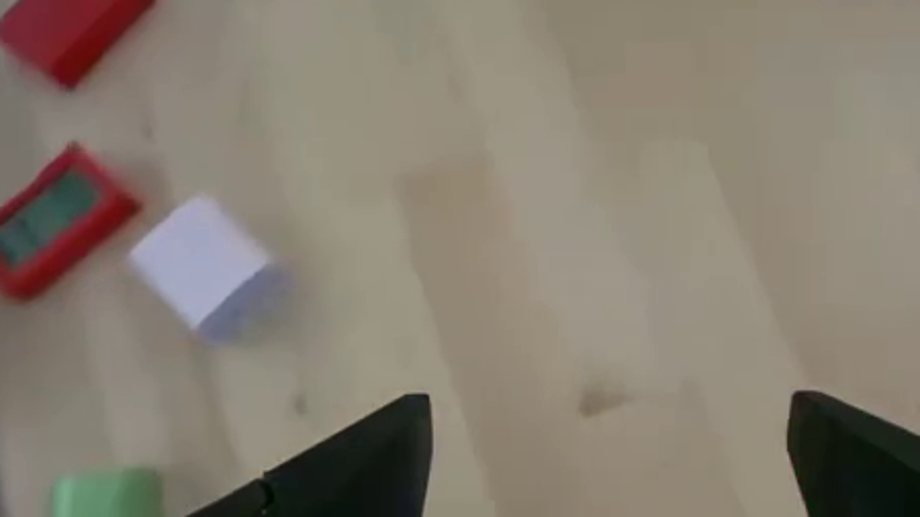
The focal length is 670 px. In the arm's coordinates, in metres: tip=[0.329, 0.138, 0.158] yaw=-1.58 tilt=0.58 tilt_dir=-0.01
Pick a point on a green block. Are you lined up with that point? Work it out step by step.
Green block: at (107, 505)
Spot straight below the gripper: (582, 443)
Error right in the picture ~ -0.175 m
Error up in the picture ~ -0.025 m
Picture right, in the arm's axes = (cos(yaw), sin(yaw)) = (cos(-1.58), sin(-1.58)) = (-0.009, -1.000)
Picture up, in the arm's axes = (-sin(yaw), cos(yaw)) = (1.000, -0.009)
Move = error right * picture right + error up * picture up = -0.175 * (-0.009, -1.000) + (-0.025) * (1.000, -0.009) = (-0.023, 0.175) m
Target = tip + move = (0.329, 0.138) + (-0.023, 0.175) = (0.306, 0.313) m
Length of the move = sqrt((-0.023)**2 + 0.175**2) = 0.177 m
Lined up (within 0.02 m)? 0.177 >= 0.02, so no
